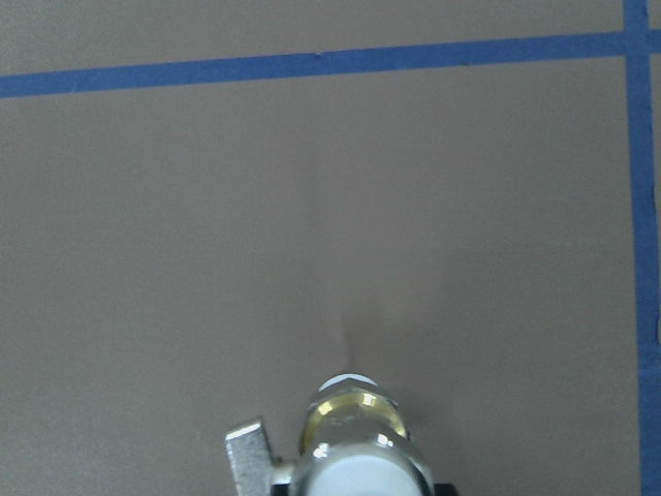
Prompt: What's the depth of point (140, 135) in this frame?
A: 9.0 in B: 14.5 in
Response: A

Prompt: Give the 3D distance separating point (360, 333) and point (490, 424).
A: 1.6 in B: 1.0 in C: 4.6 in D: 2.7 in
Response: D

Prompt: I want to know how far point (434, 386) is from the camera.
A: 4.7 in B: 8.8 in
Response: B

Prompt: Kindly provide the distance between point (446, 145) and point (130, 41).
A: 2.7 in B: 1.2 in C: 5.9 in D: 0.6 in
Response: C

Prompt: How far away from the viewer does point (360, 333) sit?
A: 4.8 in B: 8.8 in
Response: B

